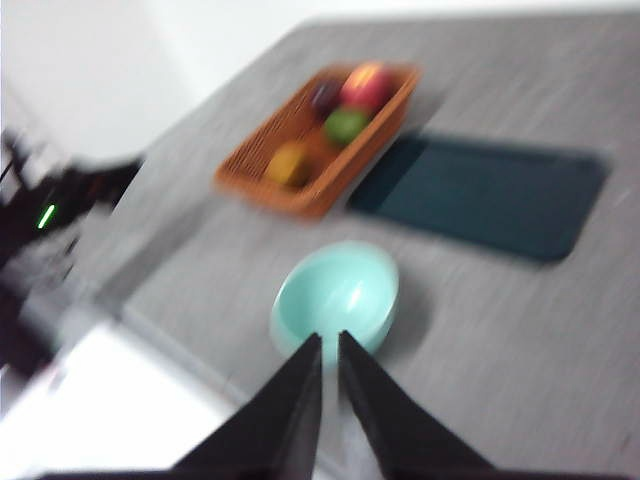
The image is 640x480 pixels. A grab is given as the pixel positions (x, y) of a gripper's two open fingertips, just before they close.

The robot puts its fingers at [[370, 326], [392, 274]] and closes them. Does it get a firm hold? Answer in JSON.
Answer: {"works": false, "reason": "slips"}

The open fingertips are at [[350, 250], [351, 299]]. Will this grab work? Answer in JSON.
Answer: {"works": true}

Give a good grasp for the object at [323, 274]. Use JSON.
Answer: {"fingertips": [[357, 309], [409, 316]]}

